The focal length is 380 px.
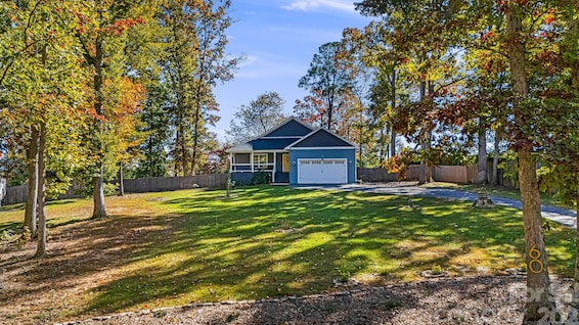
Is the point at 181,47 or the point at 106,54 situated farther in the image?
the point at 181,47

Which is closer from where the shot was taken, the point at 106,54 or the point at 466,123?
the point at 466,123

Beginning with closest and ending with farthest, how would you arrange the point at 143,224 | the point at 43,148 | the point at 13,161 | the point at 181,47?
1. the point at 43,148
2. the point at 143,224
3. the point at 13,161
4. the point at 181,47

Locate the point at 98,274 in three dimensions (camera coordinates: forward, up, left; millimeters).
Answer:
(7479, -2183, 3720)

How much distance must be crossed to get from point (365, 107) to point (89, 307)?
113ft

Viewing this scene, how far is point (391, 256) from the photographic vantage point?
7.67 m

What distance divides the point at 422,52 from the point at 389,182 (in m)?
25.0

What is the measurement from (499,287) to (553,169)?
2483 millimetres

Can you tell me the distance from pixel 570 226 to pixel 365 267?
667 centimetres

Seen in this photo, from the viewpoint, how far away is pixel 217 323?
15.1 ft

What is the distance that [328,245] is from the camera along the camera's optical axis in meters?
8.64

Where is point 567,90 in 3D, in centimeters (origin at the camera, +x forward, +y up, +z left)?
(412, 77, -297)

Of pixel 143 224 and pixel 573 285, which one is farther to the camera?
pixel 143 224

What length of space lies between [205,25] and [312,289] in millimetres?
29071

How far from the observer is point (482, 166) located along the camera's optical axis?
23.0 m

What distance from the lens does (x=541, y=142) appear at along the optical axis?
11.6 ft

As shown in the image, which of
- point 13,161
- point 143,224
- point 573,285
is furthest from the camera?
point 13,161

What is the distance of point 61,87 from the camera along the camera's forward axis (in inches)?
231

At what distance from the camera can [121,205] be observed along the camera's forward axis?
18709mm

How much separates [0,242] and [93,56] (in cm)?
656

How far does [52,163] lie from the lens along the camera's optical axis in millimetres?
8325

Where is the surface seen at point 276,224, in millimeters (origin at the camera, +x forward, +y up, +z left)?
(11475, -1847, 382)

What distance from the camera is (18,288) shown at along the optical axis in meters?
6.82
